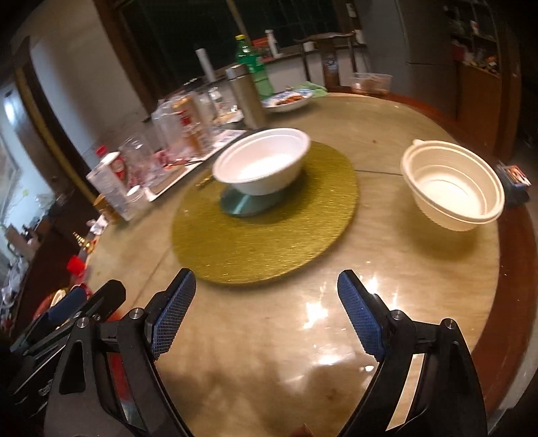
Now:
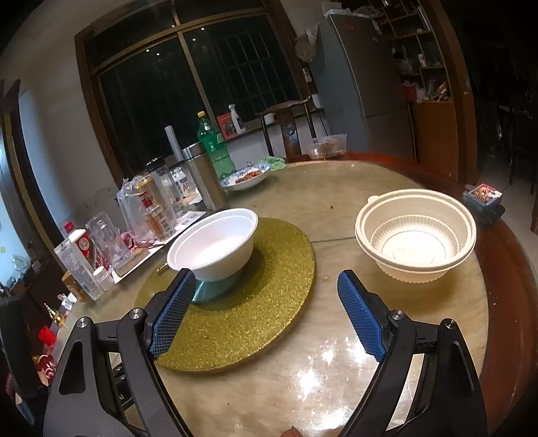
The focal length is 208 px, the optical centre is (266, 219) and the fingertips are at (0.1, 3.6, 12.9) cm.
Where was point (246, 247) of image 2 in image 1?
[296, 165]
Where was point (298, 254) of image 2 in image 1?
[343, 179]
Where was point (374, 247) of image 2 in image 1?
[415, 186]
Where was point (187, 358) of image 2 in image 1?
[229, 270]
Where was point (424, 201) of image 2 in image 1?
[463, 159]
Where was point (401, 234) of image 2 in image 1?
[439, 181]
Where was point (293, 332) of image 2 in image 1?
[335, 251]
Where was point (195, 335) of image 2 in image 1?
[239, 248]
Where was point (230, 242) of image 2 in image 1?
[278, 159]
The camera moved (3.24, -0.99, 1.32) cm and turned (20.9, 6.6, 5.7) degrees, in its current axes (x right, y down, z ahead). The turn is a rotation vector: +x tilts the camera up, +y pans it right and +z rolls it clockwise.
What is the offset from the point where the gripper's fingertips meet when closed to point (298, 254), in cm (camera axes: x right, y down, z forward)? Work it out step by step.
Match in image 1: (343, 179)
Lens distortion: too large to triangulate
Depth by eye ≈ 29.0 cm
Right of the camera = (x - centre x) * depth / focal length = (298 - 266) * 29.0 / 208 = 4.5 cm
Down from the camera = (y - centre y) * depth / focal length = (254 - 219) * 29.0 / 208 = 4.9 cm
From the fingertips = (right, down, depth) - fingertips = (4.5, 4.9, 29.0) - (0.1, 3.6, 12.9) = (4.4, 1.3, 16.1) cm
Would closing now pinch that exact spot? no
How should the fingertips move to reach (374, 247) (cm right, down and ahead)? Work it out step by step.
Match in image 1: (415, 186)
Lens distortion: too large to triangulate
Depth by eye ≈ 22.1 cm
Right of the camera ≈ 12.8 cm
Down from the camera ≈ 3.3 cm
From the fingertips = (right, down, depth) - fingertips = (12.8, 3.3, 22.1) - (0.1, 3.6, 12.9) = (12.7, -0.3, 9.2) cm
Would closing now pinch that exact spot? no
